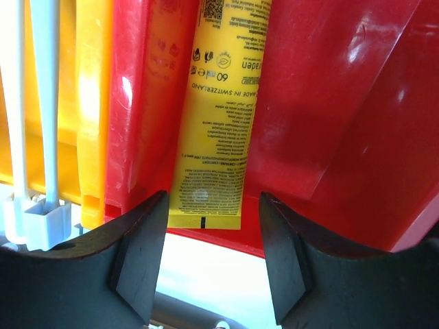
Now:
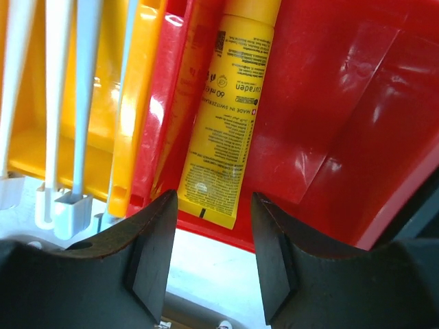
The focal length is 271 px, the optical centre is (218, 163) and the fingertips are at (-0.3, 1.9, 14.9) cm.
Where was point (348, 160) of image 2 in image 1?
[367, 147]
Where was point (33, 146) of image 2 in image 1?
out of view
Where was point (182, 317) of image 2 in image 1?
[174, 319]
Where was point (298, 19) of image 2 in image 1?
out of view
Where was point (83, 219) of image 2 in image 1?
[61, 231]
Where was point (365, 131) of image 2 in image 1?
[388, 110]
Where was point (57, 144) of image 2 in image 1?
[24, 144]
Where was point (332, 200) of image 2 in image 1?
[349, 196]
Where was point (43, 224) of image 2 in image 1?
[15, 238]
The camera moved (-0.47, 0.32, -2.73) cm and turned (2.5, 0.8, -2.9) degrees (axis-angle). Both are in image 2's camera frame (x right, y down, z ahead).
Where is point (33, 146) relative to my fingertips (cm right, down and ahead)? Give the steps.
In image 1: out of view, so can't triangulate
Estimated depth ≈ 19.2 cm
Right of the camera = (x - centre x) × depth / focal length = (33 - 218) × 19.2 / 271 = -13.1 cm
Down from the camera = (y - centre y) × depth / focal length = (146 - 163) × 19.2 / 271 = -1.2 cm
Offset = (right, down, depth) - fingertips = (-13.1, -1.2, 19.2) - (-0.3, 1.9, 14.9) = (-12.8, -3.1, 4.3) cm
Is that point where the fingertips would close? no
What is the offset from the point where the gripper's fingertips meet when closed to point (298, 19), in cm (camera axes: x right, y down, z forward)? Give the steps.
In image 1: out of view, so can't triangulate
Estimated depth ≈ 15.5 cm
Right of the camera = (x - centre x) × depth / focal length = (298 - 218) × 15.5 / 271 = 4.6 cm
Down from the camera = (y - centre y) × depth / focal length = (19 - 163) × 15.5 / 271 = -8.2 cm
Offset = (right, down, depth) - fingertips = (4.6, -8.2, 15.5) - (-0.3, 1.9, 14.9) = (4.9, -10.1, 0.6) cm
Is that point where the fingertips would close? no
